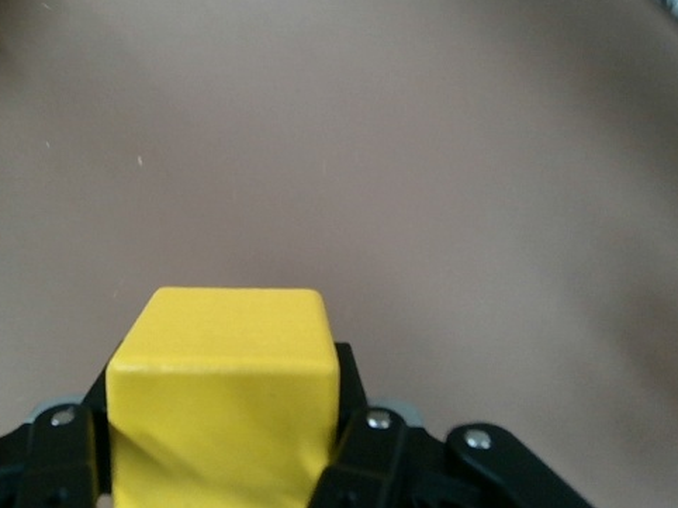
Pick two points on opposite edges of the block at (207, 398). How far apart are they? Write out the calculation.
True size ~ 4.9 cm
Endpoints: (107, 398), (336, 398)
Size in pixels = 336 - 107 = 229 px
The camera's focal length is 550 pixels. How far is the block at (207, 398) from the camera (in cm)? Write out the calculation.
Distance from the camera = focal length * true size / size in pixels = 550 * 4.9 / 229 = 11.8 cm
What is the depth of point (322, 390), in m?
0.114
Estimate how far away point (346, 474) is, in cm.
9.2
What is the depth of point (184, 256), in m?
0.573
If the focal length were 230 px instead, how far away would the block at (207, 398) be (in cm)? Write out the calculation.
Distance from the camera = focal length * true size / size in pixels = 230 * 4.9 / 229 = 4.9 cm
